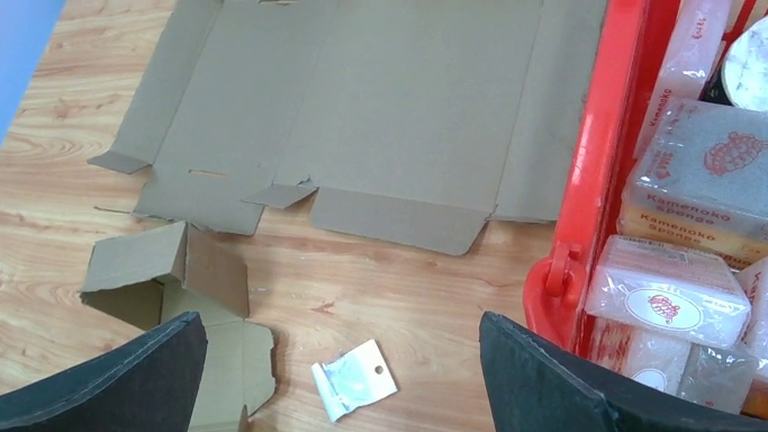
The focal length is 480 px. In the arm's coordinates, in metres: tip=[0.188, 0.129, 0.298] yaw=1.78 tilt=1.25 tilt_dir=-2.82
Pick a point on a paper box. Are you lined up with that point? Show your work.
Paper box: at (162, 272)
Going straight down, the gripper lands at: (448, 401)
Error right in the picture ≈ -0.210 m
Error up in the picture ≈ 0.099 m
Picture right, in the arm's axes = (cos(yaw), sin(yaw)) = (cos(1.78), sin(1.78)) = (-0.208, 0.978)
Picture up, in the arm's axes = (-sin(yaw), cos(yaw)) = (-0.978, -0.208)
Move = error right × picture right + error up × picture up = -0.210 × (-0.208, 0.978) + 0.099 × (-0.978, -0.208) = (-0.053, -0.226) m
New position = tip + move = (0.188, 0.129) + (-0.053, -0.226) = (0.135, -0.097) m
Length of the move = √((-0.053)² + (-0.226)²) = 0.232 m
Lined up (within 0.02 m)? 0.232 ≥ 0.02, so no
